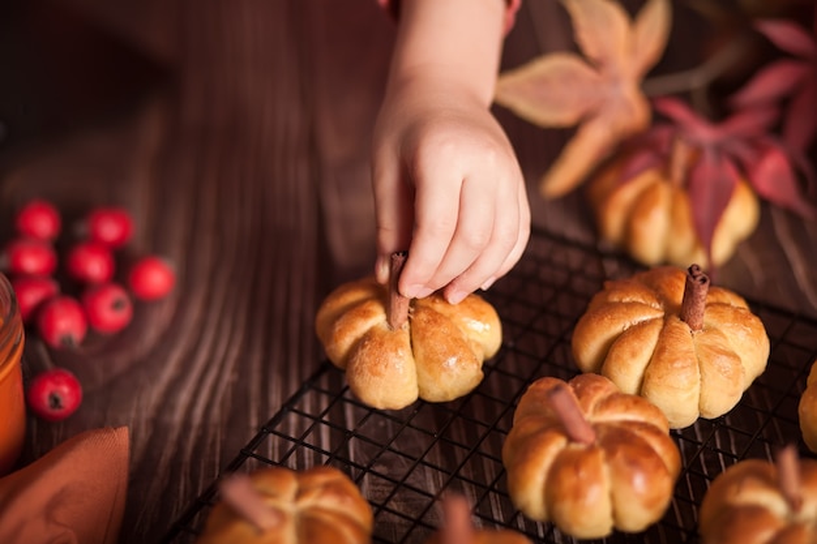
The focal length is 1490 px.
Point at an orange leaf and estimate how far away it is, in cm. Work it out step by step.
Pixel: (551, 90)
Edges: (496, 93), (602, 88)
Apparent size = √((602 − 496)² + (93 − 88)²) = 106 px
Real size ≈ 5.2 cm
Depth = focal length × real size / apparent size = 1490 × 5.2 / 106 = 73.1 cm
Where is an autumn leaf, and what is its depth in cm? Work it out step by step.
Pixel: (723, 159)
Edges: (632, 138), (812, 180)
Apparent size = √((812 − 632)² + (180 − 138)²) = 185 px
Real size ≈ 8.7 cm
Depth = focal length × real size / apparent size = 1490 × 8.7 / 185 = 70.1 cm
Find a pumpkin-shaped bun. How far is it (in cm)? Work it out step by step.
Pixel: (674, 345)
Edges: (580, 318), (765, 368)
Apparent size = √((765 − 580)² + (368 − 318)²) = 192 px
Real size ≈ 7.2 cm
Depth = focal length × real size / apparent size = 1490 × 7.2 / 192 = 55.9 cm
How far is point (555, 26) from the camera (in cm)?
87.6
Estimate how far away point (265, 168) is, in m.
0.779
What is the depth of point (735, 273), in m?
0.697
